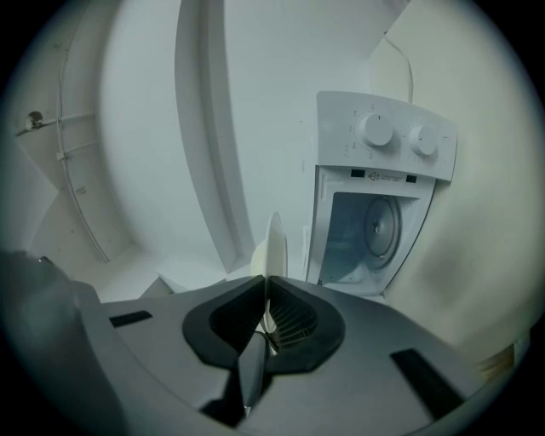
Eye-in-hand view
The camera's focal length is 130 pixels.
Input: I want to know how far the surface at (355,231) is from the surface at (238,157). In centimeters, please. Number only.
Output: 61
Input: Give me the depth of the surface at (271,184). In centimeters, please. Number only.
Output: 58
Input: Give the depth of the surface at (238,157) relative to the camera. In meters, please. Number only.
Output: 0.55
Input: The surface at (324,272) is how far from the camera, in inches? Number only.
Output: 15
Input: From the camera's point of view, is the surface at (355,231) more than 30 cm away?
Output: Yes.
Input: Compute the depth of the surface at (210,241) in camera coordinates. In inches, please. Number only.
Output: 25
